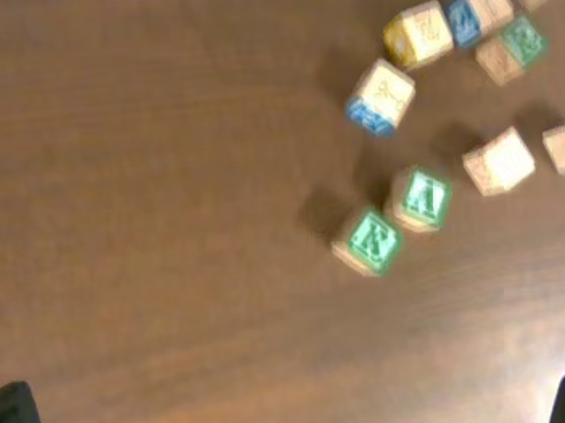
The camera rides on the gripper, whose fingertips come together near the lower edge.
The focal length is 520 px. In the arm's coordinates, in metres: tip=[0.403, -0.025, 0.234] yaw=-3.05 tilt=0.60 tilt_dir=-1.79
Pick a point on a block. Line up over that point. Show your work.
Block: at (385, 90)
Going straight down, the gripper lands at: (216, 316)
Gap right in the picture ~ 0.103 m
Gap up in the picture ~ 0.146 m
Picture right, in the arm's axes = (cos(yaw), sin(yaw)) = (cos(-3.05), sin(-3.05)) = (-0.996, -0.091)
Picture up, in the arm's axes = (-sin(yaw), cos(yaw)) = (0.091, -0.996)
Move = gap right * picture right + gap up * picture up = 0.103 * (-0.996, -0.091) + 0.146 * (0.091, -0.996) = (-0.089, -0.155) m
Goal = tip + move = (0.403, -0.025) + (-0.089, -0.155) = (0.314, -0.180) m
Length of the move = sqrt((-0.089)**2 + (-0.155)**2) = 0.179 m
Lined up to begin with (within 0.02 m)? 0.179 >= 0.02, so no
